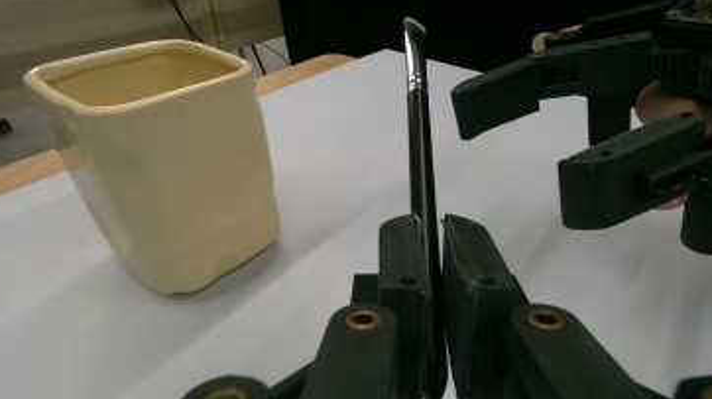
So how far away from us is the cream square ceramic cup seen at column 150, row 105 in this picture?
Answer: Around 16.7 centimeters.
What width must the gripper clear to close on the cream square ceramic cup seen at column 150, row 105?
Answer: Around 9.8 centimeters.
